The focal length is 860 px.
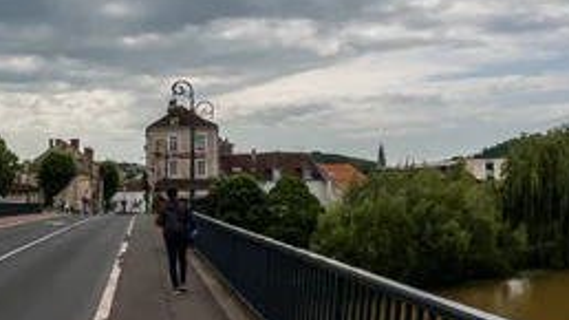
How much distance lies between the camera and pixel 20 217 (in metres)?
64.2

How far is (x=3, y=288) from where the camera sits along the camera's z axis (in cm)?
1475

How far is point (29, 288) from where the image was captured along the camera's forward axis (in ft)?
49.0

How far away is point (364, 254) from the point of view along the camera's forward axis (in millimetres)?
41964

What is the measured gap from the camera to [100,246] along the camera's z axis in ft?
94.1

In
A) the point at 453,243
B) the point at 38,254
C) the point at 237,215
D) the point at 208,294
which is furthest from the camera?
the point at 237,215

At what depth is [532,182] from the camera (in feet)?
149

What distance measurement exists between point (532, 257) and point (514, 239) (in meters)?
2.80

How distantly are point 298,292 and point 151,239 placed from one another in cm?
2667

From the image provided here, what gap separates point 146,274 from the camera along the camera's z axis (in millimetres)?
17557

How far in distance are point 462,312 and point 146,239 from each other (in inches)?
1197

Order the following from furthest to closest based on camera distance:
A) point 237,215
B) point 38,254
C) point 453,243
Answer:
point 237,215 > point 453,243 > point 38,254

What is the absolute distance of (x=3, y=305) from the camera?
12.3 meters

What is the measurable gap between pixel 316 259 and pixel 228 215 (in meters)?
51.7

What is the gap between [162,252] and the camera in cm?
2511

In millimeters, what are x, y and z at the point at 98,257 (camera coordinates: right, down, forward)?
(-5118, 2687, 23314)

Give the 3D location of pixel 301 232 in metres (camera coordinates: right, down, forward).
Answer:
(1.10, 5.48, 66.33)

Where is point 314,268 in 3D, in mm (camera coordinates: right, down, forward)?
(231, 905, 7404)

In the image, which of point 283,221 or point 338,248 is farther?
point 283,221

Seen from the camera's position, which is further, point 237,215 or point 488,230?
point 237,215

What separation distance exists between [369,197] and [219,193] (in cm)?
1633

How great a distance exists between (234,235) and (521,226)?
34.0m

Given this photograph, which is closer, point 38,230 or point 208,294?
point 208,294
